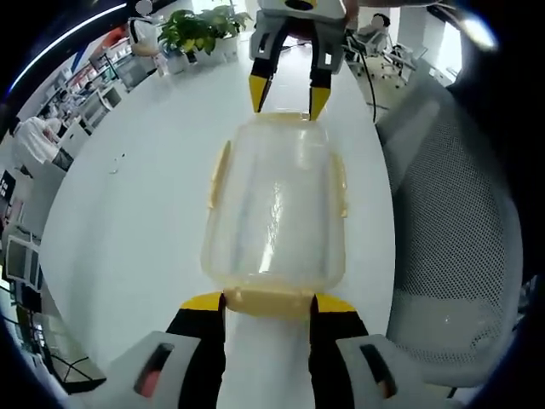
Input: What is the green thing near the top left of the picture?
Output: a leafy plant
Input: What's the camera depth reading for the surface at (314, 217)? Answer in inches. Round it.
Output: 8 in
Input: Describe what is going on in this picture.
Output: Two yellow-tipped grippers hold opposite ends of a translucent plastic container over a white table in an office-like room, with a grey mesh chair on the right.
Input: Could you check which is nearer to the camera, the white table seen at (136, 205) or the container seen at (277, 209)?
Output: the container
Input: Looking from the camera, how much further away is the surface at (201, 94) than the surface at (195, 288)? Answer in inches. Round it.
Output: 9 in
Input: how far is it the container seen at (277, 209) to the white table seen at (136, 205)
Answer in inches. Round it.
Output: 11 in
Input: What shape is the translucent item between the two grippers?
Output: It is a rectangle with rounded corners.
